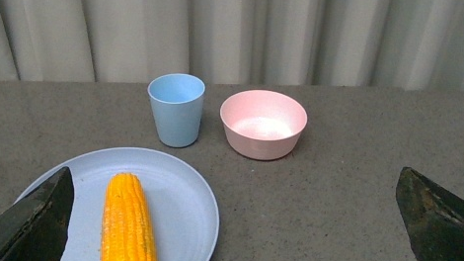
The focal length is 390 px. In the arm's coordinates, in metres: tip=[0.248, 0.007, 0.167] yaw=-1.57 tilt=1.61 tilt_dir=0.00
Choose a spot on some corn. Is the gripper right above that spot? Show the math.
Corn: at (130, 243)
Where the gripper would land: below the picture
Offset right in the picture ~ -0.073 m
Offset up in the picture ~ 0.173 m
Picture right, in the arm's axes = (cos(yaw), sin(yaw)) = (cos(-1.57), sin(-1.57)) = (0.001, -1.000)
Picture up, in the arm's axes = (-sin(yaw), cos(yaw)) = (1.000, 0.001)
Move = offset right * picture right + offset up * picture up = -0.073 * (0.001, -1.000) + 0.173 * (1.000, 0.001) = (0.173, 0.073) m
Target = tip + move = (0.248, 0.007) + (0.173, 0.073) = (0.421, 0.080) m
Length of the move = sqrt(0.173**2 + 0.073**2) = 0.188 m
Lined up (within 0.02 m)? 0.188 >= 0.02, so no
